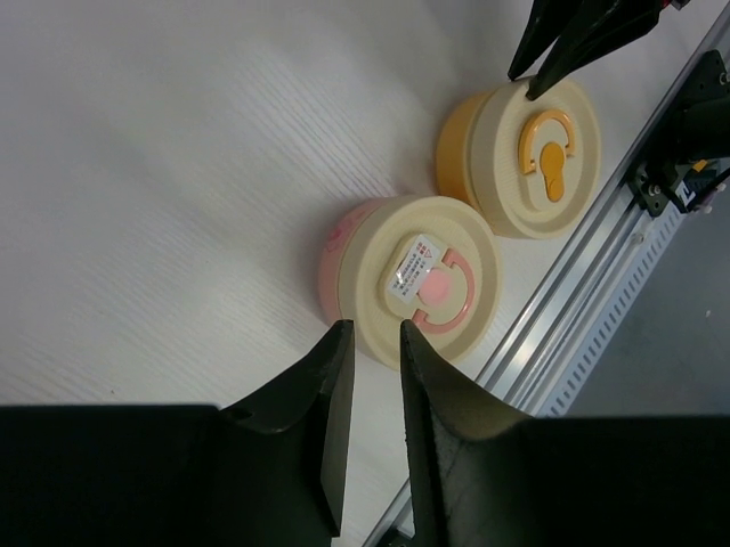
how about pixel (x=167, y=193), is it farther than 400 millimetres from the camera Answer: nope
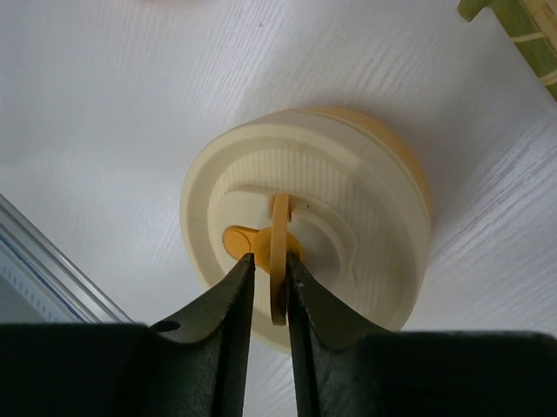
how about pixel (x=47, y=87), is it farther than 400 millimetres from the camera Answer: nope
